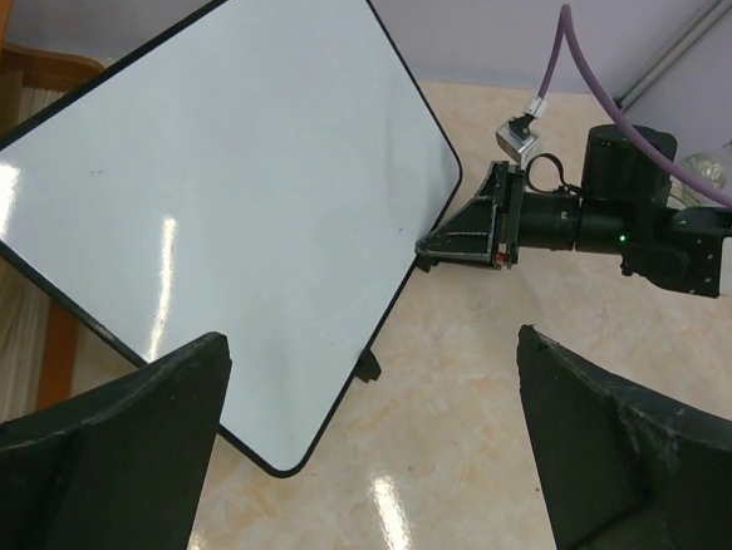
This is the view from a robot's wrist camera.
Relative to the camera, the surface at (576,333) sits at a depth of 0.590 meters.
Relative to the camera, the surface at (204,283) sits at a depth of 0.346 meters.
The depth at the surface at (310,411) is 0.400 meters.
Relative to the surface at (65,315), the surface at (408,371) is further back by 0.098 meters.
The distance between the lens and the surface at (702,80) is 0.819 meters.
Taking depth into account, the surface at (607,394) and the surface at (702,80) are 0.962 meters apart.
The surface at (65,315) and the surface at (576,333) sit about 0.537 meters from each other.
